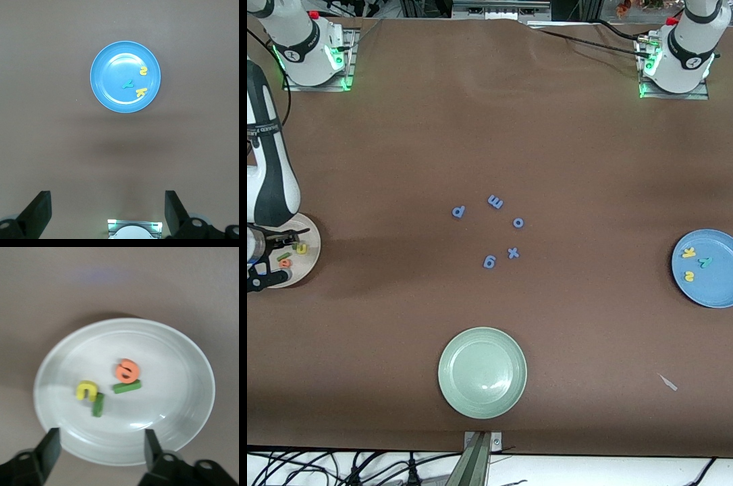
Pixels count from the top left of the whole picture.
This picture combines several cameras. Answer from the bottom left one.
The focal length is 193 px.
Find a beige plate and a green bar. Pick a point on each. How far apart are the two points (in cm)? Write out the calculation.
Beige plate: pixel (179, 361), depth ~ 21.2 cm
Green bar: pixel (127, 386), depth ~ 22.3 cm
Offset in the image plane ~ 6.3 cm
Depth offset = 22.3 - 21.2 = 1.1 cm
Distance = sqrt(offset in the image plane**2 + depth offset**2) = sqrt(6.3**2 + 1.1**2) = 6.4 cm
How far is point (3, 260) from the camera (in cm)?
17.2
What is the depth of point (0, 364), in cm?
21.7
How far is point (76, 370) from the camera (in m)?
0.217
